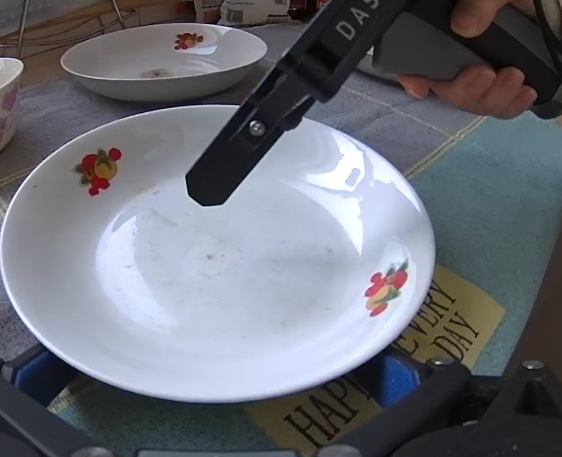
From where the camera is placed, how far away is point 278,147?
224mm

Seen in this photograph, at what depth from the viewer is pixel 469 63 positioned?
0.18 metres

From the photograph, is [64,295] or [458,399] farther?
[64,295]

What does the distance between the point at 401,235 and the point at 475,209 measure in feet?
0.36

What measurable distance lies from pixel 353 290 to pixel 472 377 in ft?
0.26

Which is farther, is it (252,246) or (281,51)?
(281,51)

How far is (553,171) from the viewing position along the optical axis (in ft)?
1.04

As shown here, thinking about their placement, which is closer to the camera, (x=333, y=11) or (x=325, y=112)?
(x=333, y=11)

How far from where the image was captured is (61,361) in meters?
0.11

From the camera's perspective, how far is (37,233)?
0.15m

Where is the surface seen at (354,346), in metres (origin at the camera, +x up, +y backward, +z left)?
(-0.037, -0.130, -0.024)

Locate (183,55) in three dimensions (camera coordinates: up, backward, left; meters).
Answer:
(0.177, -0.397, 0.095)

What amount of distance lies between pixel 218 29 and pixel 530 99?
1.053 ft

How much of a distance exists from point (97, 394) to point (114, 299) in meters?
0.04

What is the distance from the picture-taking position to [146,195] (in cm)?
20.4

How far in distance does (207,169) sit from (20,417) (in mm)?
109

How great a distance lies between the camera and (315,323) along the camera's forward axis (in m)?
0.16

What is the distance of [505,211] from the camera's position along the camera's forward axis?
10.04 inches

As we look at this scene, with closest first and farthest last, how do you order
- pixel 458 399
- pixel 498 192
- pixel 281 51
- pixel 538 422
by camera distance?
pixel 538 422, pixel 458 399, pixel 498 192, pixel 281 51

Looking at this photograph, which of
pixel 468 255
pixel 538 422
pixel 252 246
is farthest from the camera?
pixel 468 255

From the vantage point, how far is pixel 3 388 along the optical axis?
7.2cm

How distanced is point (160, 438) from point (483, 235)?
20.3 centimetres

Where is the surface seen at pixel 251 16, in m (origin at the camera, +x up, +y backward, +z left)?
(0.295, -0.534, 0.033)
